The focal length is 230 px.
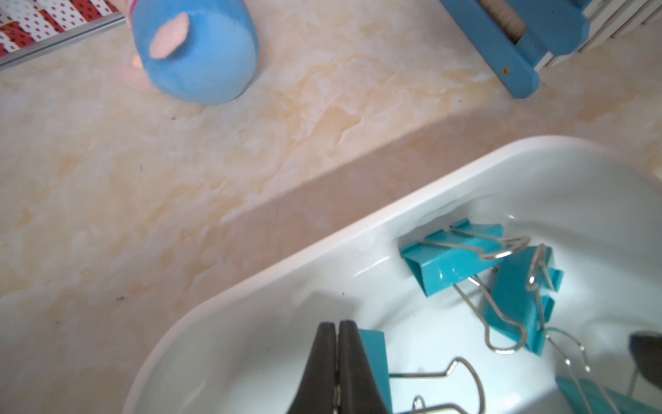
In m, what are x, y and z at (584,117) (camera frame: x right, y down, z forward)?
(0.194, -0.063, 0.179)

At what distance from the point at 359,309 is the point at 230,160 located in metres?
0.144

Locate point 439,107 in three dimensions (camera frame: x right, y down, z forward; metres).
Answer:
(0.086, -0.074, 0.189)

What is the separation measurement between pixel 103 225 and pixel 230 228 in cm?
10.1

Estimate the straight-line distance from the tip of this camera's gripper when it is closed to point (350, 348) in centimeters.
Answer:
2.7

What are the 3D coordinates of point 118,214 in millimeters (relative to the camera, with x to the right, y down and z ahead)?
(-169, 7, 181)

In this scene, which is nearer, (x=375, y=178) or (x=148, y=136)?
(x=375, y=178)

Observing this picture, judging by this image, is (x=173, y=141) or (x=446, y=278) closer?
(x=446, y=278)

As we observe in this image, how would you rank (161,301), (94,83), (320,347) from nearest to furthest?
1. (320,347)
2. (161,301)
3. (94,83)

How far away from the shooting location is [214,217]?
175mm

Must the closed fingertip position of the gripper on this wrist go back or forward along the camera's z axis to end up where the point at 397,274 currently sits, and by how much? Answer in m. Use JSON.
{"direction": "forward", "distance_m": 0.058}

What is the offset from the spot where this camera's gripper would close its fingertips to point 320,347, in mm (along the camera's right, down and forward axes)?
(-5, -5, -17)

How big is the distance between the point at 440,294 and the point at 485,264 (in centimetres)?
3.2

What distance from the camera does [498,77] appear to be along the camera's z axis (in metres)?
0.194

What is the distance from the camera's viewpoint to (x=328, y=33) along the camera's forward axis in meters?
0.218

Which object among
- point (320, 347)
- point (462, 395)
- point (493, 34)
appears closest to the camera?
point (320, 347)

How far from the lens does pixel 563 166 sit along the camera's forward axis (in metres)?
0.118

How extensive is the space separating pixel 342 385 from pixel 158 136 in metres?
0.227

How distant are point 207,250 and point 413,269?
0.476ft

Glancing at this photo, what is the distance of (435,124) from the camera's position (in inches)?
7.29

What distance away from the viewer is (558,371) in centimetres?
13.4

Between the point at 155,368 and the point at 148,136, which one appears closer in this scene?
the point at 155,368

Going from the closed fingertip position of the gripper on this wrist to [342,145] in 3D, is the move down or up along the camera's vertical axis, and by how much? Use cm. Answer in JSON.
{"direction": "up", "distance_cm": 9.5}

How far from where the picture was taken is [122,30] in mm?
236

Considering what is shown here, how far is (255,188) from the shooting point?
17.9cm

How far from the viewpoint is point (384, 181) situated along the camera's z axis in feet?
0.573

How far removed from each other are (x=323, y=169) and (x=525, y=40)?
170 millimetres
